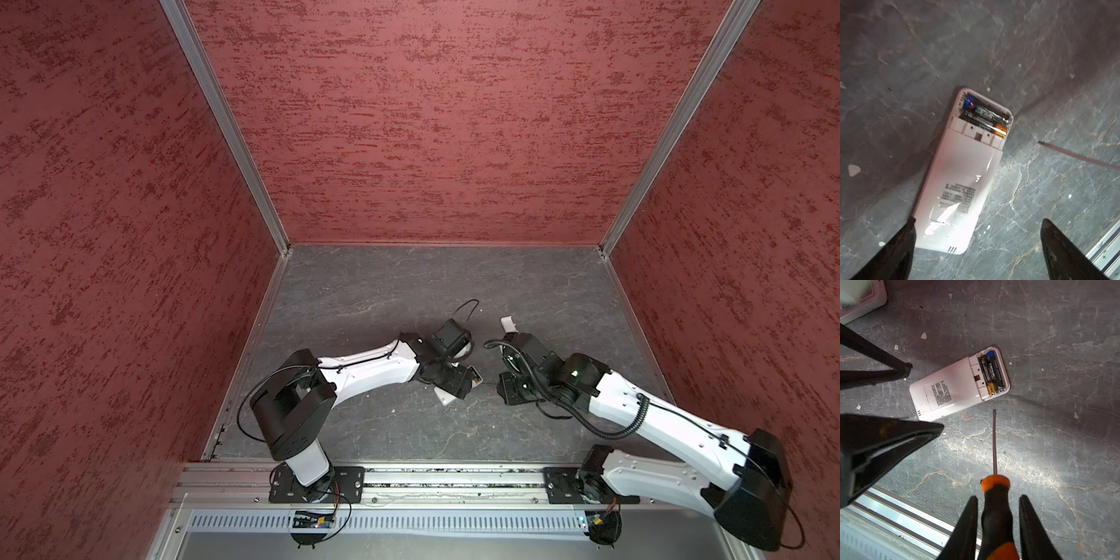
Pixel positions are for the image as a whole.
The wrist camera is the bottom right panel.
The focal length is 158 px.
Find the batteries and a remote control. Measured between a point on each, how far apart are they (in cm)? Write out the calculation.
Batteries: pixel (992, 373), depth: about 18.8 cm
Remote control: pixel (961, 376), depth: about 19.0 cm
Difference across the image: about 3.7 cm
Depth difference = 19.0 - 18.8 = 0.2 cm
Total distance = sqrt(difference across the image^2 + depth difference^2) = sqrt(3.7^2 + 0.2^2) = 3.7 cm
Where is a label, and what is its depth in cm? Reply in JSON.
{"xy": [940, 396], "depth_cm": 20.0}
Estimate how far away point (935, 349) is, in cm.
21.4
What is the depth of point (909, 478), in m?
0.246
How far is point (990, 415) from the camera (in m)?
0.204
